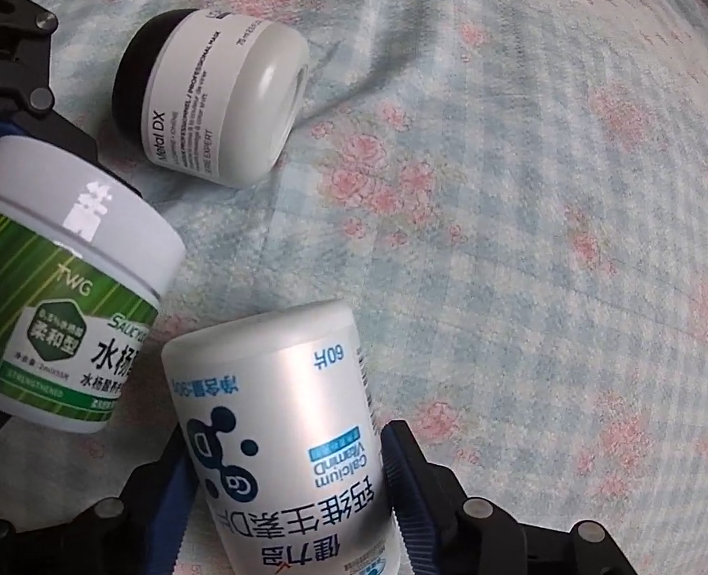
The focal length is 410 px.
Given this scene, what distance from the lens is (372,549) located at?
81 mm

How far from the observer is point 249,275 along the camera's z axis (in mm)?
117

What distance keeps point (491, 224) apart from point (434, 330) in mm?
43

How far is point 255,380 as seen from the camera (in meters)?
0.071

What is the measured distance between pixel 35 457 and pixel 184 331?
0.231ft

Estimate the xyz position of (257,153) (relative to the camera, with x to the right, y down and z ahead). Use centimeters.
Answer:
(-2.4, -3.6, 10.0)

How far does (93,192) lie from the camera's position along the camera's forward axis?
58 millimetres

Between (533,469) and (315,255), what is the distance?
0.351 feet

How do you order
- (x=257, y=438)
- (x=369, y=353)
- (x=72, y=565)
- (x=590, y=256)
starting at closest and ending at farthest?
(x=72, y=565) < (x=257, y=438) < (x=369, y=353) < (x=590, y=256)

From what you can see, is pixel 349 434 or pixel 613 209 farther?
pixel 613 209

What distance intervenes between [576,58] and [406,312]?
0.168 metres

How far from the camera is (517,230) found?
13.6cm

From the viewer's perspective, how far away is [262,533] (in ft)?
0.243

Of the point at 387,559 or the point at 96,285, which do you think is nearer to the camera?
the point at 96,285

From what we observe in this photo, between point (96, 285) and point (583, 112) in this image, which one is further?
point (583, 112)

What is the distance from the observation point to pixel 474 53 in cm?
14.6

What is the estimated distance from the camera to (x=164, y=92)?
0.281 ft

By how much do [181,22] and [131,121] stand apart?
0.031m

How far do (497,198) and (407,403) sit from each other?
77mm

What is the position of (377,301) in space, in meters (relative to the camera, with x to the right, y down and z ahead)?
(0.007, 0.004, 0.123)

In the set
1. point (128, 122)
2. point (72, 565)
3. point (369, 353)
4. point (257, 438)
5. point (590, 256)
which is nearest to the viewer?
point (72, 565)

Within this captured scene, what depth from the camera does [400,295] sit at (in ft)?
0.408

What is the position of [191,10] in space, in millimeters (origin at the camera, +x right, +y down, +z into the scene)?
(-42, -81, 89)
